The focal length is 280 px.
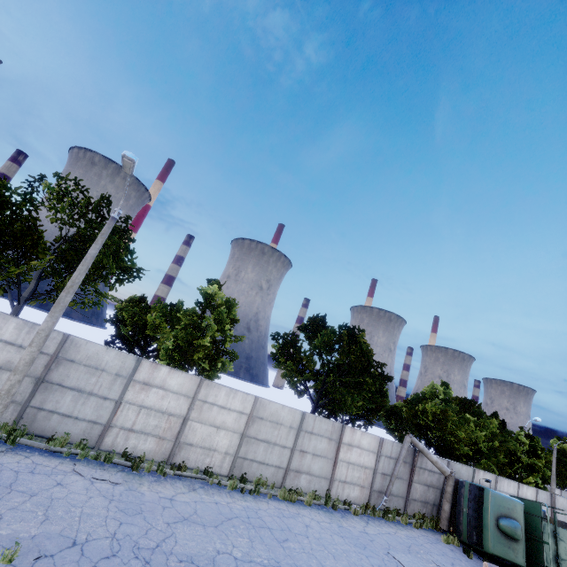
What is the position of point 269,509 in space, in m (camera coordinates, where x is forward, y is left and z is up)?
(11.61, 0.56, -9.27)

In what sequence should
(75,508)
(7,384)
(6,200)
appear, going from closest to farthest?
(75,508)
(7,384)
(6,200)

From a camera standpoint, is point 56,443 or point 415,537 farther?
point 415,537

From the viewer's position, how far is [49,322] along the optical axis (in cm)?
1003

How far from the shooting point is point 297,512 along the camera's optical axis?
12.3 m

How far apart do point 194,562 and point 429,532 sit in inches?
591

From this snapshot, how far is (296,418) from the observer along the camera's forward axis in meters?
15.0

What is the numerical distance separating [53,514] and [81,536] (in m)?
1.07

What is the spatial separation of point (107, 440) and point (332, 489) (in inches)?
455

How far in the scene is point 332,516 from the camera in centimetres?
1315

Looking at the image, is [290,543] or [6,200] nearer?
[290,543]

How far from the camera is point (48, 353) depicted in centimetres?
1102

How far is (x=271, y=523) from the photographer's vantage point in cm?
1064

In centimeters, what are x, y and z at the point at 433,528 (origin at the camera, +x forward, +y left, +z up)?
(1641, -869, -1418)

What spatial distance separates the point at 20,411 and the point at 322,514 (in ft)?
43.2

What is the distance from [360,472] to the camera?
639 inches

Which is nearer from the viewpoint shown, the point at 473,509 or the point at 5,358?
the point at 5,358

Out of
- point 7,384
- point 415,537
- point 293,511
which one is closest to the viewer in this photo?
point 7,384

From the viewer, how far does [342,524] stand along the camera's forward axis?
42.0 ft

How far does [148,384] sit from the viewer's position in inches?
485

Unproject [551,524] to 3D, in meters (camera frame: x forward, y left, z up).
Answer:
(16.09, -15.21, -13.65)

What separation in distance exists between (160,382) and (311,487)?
964cm

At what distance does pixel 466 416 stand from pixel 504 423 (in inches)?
366
